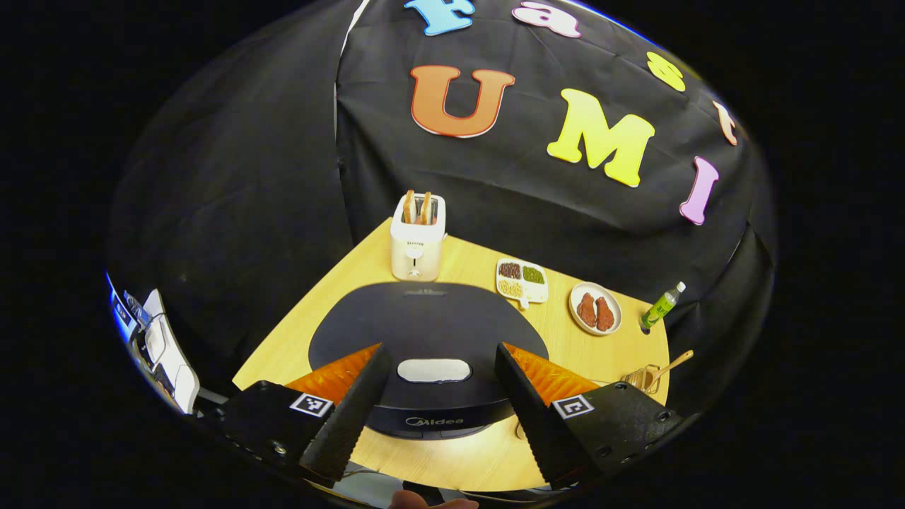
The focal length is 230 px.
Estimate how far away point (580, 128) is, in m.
0.476
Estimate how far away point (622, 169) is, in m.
0.499
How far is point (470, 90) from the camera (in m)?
0.484
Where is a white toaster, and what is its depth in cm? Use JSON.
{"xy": [417, 237], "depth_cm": 43.0}
